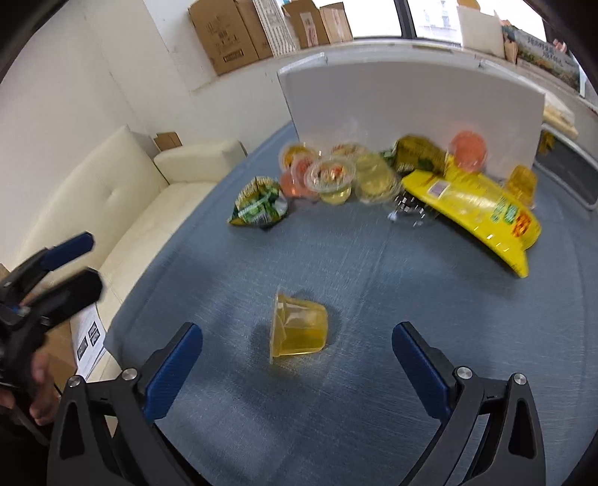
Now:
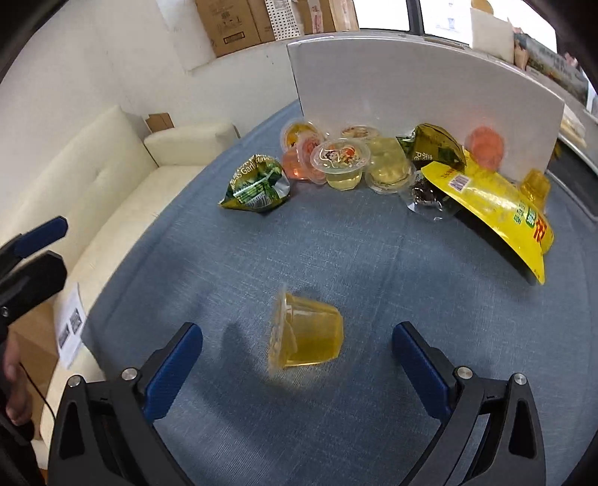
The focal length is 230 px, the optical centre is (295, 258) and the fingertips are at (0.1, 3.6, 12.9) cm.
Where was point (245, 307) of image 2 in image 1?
[251, 309]
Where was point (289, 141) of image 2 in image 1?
[287, 162]
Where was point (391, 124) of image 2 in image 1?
[378, 138]
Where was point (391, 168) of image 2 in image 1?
[377, 180]
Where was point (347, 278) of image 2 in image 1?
[336, 282]
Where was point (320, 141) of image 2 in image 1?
[313, 161]
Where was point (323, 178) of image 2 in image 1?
[317, 195]
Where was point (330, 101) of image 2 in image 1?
[320, 122]
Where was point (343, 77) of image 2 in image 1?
[329, 100]
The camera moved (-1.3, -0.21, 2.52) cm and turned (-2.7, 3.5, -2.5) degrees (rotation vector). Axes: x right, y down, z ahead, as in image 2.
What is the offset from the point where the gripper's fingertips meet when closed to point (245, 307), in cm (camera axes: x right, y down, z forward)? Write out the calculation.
Match in image 1: (251, 309)
Lens distortion: small
Corrected for the turn = (251, 309) rotated by (2.7, -3.5, 2.5) degrees = (235, 296)
Disparity in y = 296 − 307 = -11 px
Pixels from centre = 296 − 258 = 38 px
Depth = (focal length × move down − pixels from centre × move ahead) ÷ disparity = (230 × (-0.21) − 38 × 2.52) ÷ (-11) = (-48.3 − 95.76) ÷ (-11) = -144.06 ÷ (-11) = 13.1 cm
Right of the camera = (x − centre x) × depth ÷ focal length = (245 − 295) × 13.1 ÷ 230 = -2.8 cm
Down from the camera = (y − centre y) × depth ÷ focal length = (307 − 258) × 13.1 ÷ 230 = 2.8 cm
Offset = (right, down, depth) − fingertips = (-2.8, 2.8, 13.1) − (0.1, 3.6, 12.9) = (-2.9, -0.8, 0.2) cm
If I closed now, would that point be between the fingertips? maybe
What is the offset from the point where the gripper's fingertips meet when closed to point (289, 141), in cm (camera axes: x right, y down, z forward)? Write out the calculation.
Match in image 1: (287, 162)
Lens distortion: small
Corrected for the turn = (287, 162) rotated by (2.7, -3.5, 2.5) degrees = (277, 148)
Disparity in x = 277 − 289 = -12 px
Pixels from centre = 277 − 295 = -18 px
Depth = (focal length × move right − pixels from centre × move ahead) ÷ disparity = (230 × (-1.3) − (-18) × 2.52) ÷ (-12) = (-299 − (-45.36)) ÷ (-12) = -253.64 ÷ (-12) = 21.1 cm
Right of the camera ≈ -0.6 cm
Down from the camera ≈ -11.7 cm
Offset = (right, down, depth) − fingertips = (-0.6, -11.7, 21.1) − (0.1, 3.6, 12.9) = (-0.7, -15.3, 8.2) cm
If I closed now, would that point be between the fingertips? no
